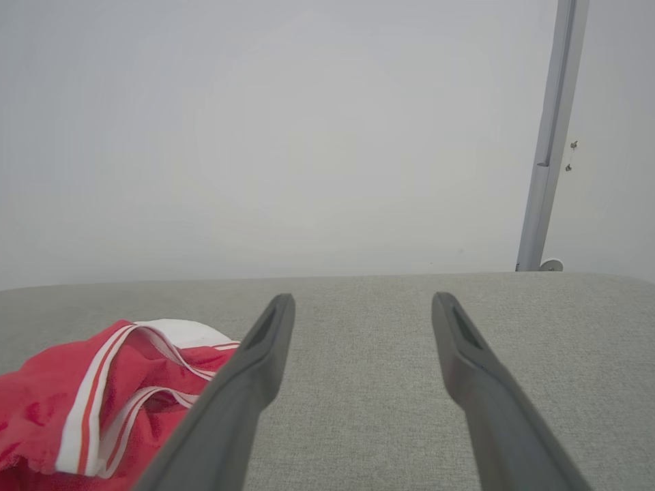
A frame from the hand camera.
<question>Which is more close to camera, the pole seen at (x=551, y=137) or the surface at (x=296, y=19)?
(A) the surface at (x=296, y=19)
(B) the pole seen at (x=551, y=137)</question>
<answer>A</answer>
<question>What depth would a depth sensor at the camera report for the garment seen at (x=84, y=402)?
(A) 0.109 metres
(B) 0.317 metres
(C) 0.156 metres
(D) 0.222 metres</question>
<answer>D</answer>
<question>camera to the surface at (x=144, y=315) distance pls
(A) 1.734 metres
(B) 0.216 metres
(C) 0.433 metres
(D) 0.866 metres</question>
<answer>C</answer>
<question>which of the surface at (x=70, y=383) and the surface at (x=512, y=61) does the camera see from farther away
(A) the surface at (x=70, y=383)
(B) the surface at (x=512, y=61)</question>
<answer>B</answer>
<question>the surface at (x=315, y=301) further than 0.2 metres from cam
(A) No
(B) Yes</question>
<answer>B</answer>
